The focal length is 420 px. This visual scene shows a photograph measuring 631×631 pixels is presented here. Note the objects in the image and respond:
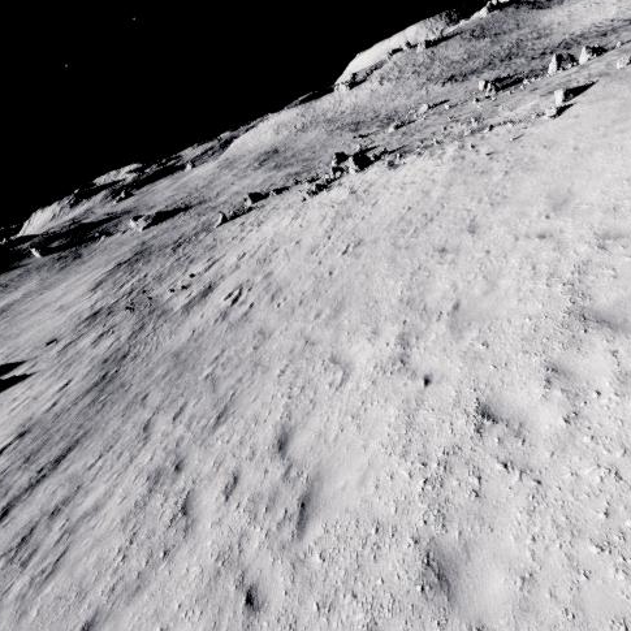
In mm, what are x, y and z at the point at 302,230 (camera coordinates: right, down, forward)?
(-687, -4504, 21499)

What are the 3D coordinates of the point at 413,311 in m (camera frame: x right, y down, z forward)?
(2.19, -0.13, 9.34)

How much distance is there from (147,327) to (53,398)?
473cm

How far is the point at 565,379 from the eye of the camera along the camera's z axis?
19.0 feet

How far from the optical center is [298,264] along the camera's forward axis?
16.9 metres

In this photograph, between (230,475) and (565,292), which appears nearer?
(565,292)

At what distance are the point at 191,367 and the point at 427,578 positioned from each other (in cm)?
1028

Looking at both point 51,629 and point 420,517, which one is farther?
point 51,629

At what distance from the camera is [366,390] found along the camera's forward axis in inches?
321

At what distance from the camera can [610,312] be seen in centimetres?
614

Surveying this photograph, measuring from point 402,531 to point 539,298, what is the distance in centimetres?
450

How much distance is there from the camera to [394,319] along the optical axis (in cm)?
955

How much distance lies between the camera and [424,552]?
205 inches

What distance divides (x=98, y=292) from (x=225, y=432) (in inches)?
1347

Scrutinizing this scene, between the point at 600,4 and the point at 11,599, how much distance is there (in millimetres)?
98678

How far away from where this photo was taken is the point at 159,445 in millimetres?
10715

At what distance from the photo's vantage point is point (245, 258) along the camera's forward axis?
22.9 meters

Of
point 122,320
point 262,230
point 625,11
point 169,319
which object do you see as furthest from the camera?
point 625,11

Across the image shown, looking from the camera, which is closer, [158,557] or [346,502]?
[346,502]

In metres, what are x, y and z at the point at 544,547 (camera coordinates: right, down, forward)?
(2.37, 2.37, 4.52)

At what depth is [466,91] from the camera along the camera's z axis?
5164 cm

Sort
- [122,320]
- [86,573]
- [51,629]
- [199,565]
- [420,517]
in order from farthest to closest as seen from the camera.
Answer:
1. [122,320]
2. [86,573]
3. [51,629]
4. [199,565]
5. [420,517]

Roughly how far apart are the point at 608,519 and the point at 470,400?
2.37 metres
